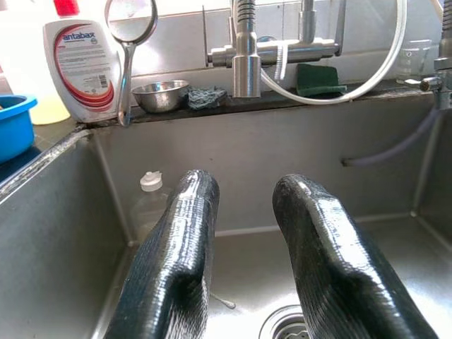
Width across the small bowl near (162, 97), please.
73 mm
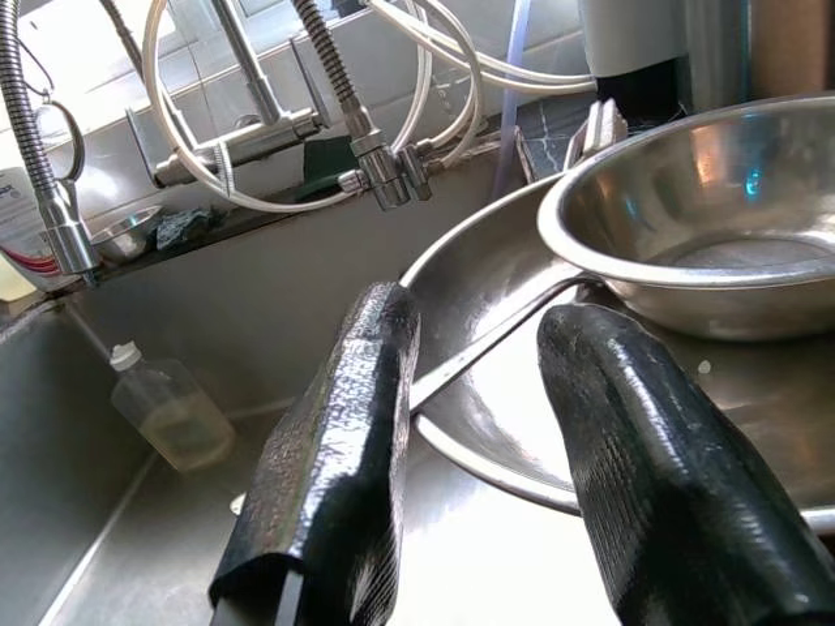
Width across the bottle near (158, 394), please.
81 mm
